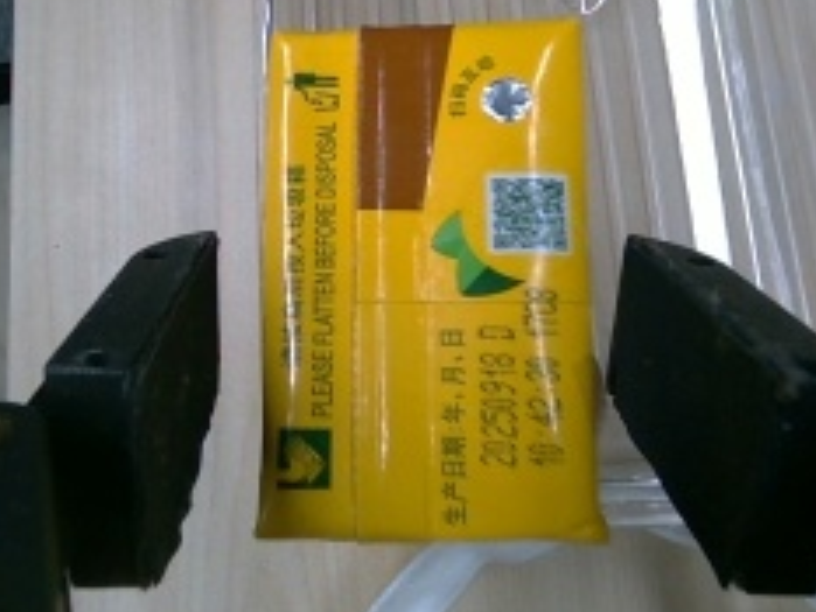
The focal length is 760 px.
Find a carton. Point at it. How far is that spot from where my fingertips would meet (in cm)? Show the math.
Where the fingertips would meet: at (402, 275), depth ≈ 11.2 cm
Carton: at (432, 274), depth ≈ 8.9 cm
Forward = object depth − fingertip depth = 8.9 − 11.2 = -2.3 cm
Right of the fingertips ≈ 0.2 cm
Down from the fingertips ≈ -0.1 cm
Straight-line distance = √(forward² + right² + down²) = √((-2.3)² + 0.2² + (-0.1)²) = 2.3 cm
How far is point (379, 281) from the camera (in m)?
0.090
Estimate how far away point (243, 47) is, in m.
0.222
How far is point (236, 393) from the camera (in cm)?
20.1
